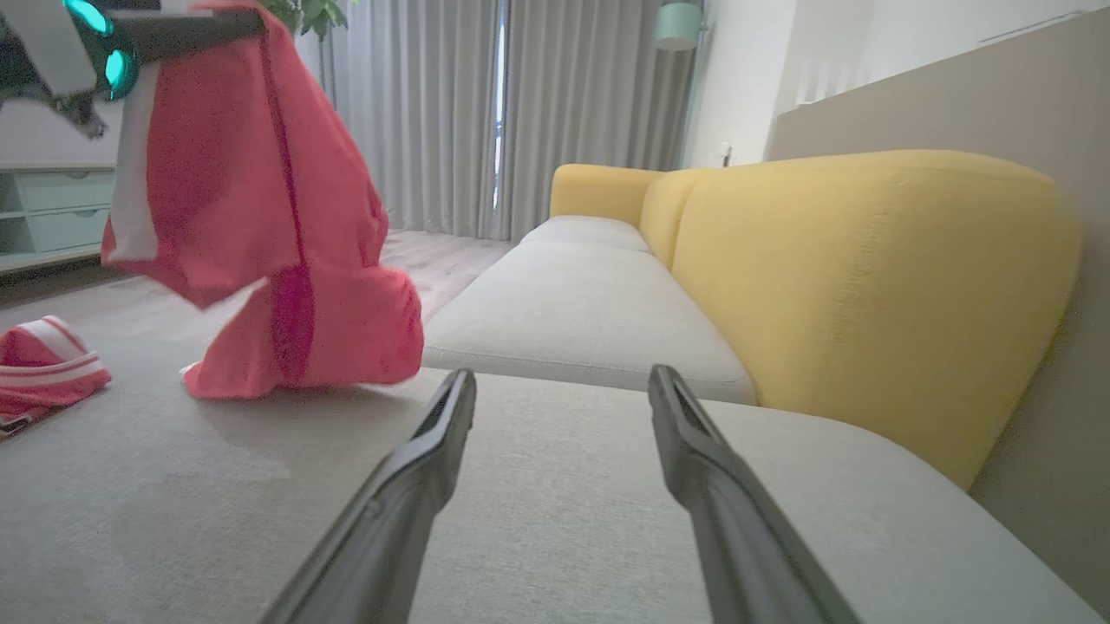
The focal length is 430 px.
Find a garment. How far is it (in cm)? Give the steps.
Location: (244, 202)
Edge pixels: (163, 62), (317, 386)
Apparent size = sqrt((317 - 163)^2 + (386 - 62)^2) = 359 px
Physical size: about 23.6 cm
Distance from the camera = focal length * physical size / apparent size = 430 * 23.6 / 359 = 28.3 cm
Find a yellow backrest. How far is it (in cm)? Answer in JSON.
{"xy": [877, 265], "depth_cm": 52.1}
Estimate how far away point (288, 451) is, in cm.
31.5
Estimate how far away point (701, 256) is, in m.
1.21
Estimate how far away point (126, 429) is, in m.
0.32
